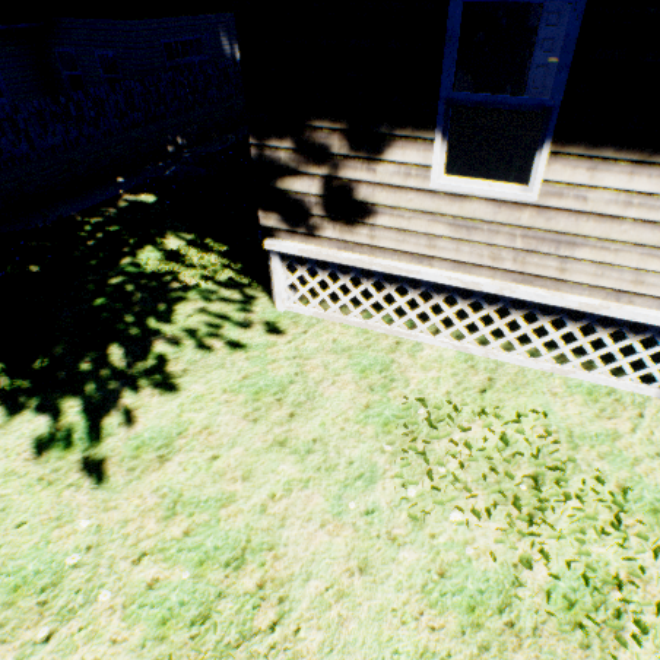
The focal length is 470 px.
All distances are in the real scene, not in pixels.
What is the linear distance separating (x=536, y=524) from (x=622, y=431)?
1638 millimetres

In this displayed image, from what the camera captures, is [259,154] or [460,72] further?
[460,72]

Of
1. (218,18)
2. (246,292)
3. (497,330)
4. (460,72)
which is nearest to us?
(497,330)

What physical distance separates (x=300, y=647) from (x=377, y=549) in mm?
919

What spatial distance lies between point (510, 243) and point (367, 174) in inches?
64.9

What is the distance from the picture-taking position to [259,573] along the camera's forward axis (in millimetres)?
3553

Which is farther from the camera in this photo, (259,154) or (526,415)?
(259,154)

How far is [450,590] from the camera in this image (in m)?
3.37

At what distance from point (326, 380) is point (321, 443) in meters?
0.95

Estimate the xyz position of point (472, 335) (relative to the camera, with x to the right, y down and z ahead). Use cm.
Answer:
(174, 8, 560)

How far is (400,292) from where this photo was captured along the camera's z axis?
6.97 meters

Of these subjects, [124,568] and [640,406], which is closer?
[124,568]

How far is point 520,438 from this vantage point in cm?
458

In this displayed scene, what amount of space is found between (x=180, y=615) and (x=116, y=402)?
2595mm

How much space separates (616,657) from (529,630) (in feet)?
1.83

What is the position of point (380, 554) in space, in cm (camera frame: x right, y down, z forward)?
(41, 182, 364)

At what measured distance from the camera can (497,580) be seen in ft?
11.2

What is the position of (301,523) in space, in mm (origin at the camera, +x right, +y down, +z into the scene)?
(-236, 1660, 3893)

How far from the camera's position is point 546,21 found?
11697 millimetres

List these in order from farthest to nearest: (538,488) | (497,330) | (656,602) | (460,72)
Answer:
(460,72)
(497,330)
(538,488)
(656,602)

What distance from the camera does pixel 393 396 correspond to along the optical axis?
514cm

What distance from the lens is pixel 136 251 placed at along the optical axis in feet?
27.1

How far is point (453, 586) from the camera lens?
3397 millimetres
